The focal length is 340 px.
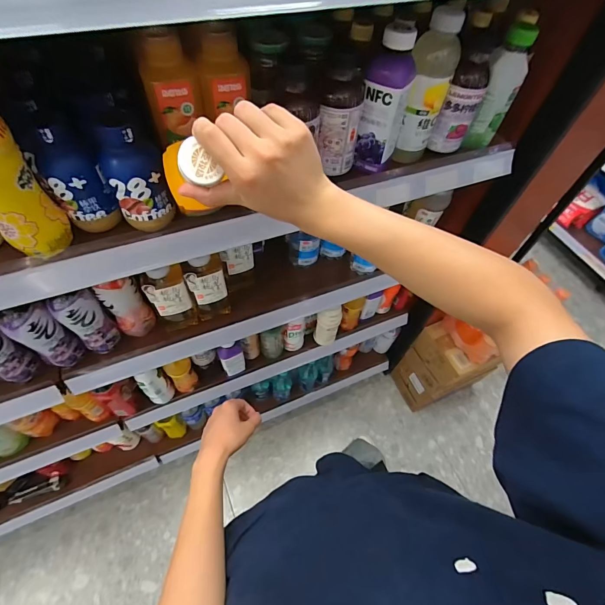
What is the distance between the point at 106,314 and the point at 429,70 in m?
0.653

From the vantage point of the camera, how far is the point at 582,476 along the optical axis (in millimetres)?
194

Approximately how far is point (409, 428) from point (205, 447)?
1.238m

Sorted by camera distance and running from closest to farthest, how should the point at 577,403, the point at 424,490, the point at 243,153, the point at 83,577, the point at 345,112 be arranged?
the point at 577,403 → the point at 243,153 → the point at 424,490 → the point at 345,112 → the point at 83,577

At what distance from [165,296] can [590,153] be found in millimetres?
937

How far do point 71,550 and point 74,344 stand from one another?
1.026m

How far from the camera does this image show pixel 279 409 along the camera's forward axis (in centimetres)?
145.3

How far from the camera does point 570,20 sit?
20.68 inches

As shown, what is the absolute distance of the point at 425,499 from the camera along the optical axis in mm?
313

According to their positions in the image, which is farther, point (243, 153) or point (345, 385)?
point (345, 385)

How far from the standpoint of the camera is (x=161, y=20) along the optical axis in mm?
375

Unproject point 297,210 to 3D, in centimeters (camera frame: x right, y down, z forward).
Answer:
(-0.4, -8.1, 30.2)

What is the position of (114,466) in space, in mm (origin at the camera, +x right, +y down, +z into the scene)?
(-690, 603, 1257)

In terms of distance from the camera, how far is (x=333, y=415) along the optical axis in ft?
4.930

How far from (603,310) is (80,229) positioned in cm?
249.0

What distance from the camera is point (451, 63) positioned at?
1.523 ft

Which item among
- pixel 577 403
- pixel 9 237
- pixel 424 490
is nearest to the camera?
pixel 577 403

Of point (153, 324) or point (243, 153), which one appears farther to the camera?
point (153, 324)

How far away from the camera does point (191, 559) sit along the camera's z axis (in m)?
0.368

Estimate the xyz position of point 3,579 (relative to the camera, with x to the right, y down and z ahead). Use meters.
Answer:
(-1.017, 0.940, 1.166)

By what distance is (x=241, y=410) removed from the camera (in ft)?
1.891

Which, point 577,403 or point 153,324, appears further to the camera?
point 153,324

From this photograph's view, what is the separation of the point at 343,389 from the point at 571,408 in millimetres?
1362
